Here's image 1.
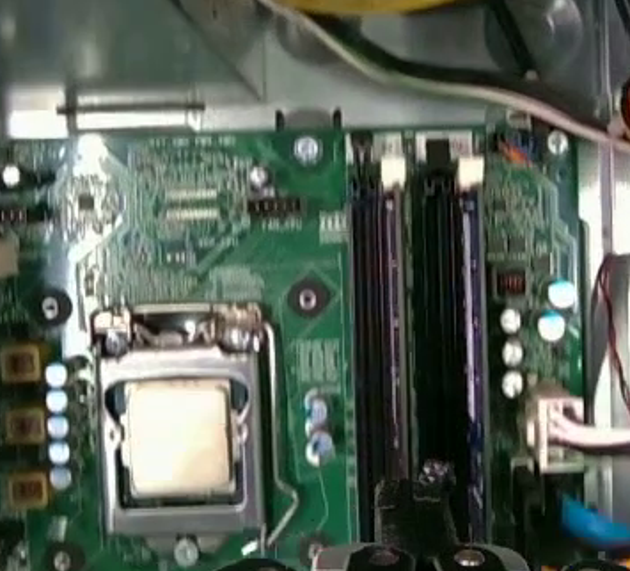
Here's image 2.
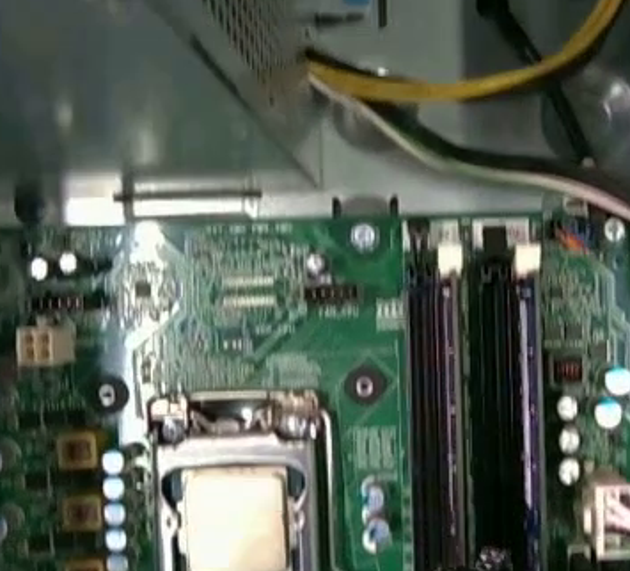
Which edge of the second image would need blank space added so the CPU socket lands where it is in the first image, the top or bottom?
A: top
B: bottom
B: bottom

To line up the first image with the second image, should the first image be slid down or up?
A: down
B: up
A: down

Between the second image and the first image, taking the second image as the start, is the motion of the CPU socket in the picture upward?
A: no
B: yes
B: yes

